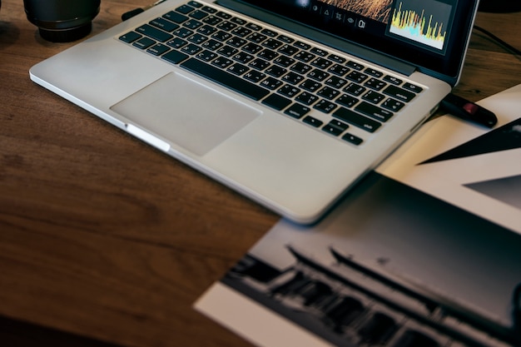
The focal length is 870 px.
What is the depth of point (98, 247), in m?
0.60
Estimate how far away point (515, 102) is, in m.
0.73
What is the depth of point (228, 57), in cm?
72.7
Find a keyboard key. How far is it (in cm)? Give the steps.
Pixel: (225, 79)
Opposite edges: (166, 53), (266, 95)
Apparent size = sqrt((266 - 166)^2 + (95 - 53)^2) = 108 px
Physical size: about 8.8 cm
Distance from the camera = focal length * physical size / apparent size = 870 * 8.8 / 108 = 70.9 cm
